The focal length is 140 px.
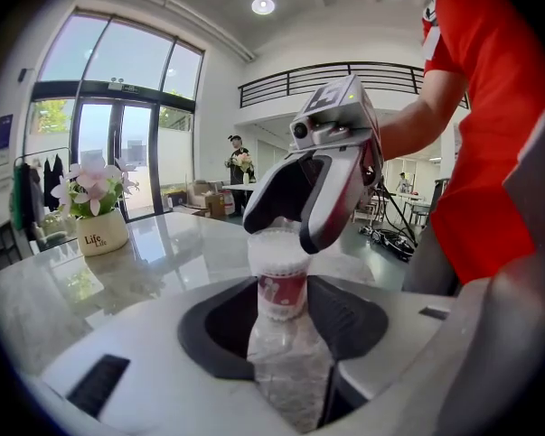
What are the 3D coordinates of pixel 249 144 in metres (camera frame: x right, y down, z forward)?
(-0.732, -2.371, 4.051)

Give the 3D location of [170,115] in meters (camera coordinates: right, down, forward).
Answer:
(-2.114, -2.108, 1.989)

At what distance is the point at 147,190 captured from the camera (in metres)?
2.07

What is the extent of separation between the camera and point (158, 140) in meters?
1.99

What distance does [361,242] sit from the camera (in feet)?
5.43

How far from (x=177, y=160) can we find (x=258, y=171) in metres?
2.90

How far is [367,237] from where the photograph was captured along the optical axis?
1.75 meters

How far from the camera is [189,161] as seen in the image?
269.5cm

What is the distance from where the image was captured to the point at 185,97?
209.4 cm

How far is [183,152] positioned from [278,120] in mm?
2812

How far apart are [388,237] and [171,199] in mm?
3530

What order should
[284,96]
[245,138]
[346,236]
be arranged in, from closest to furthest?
1. [346,236]
2. [284,96]
3. [245,138]

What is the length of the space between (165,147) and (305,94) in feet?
10.41

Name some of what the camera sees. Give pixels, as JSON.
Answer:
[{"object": "small clear cotton swab container", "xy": [280, 287]}]

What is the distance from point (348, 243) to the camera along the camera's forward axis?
169.6 centimetres

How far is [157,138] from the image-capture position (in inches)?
76.25

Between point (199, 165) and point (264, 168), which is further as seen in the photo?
point (264, 168)

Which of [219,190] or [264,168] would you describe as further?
[264,168]
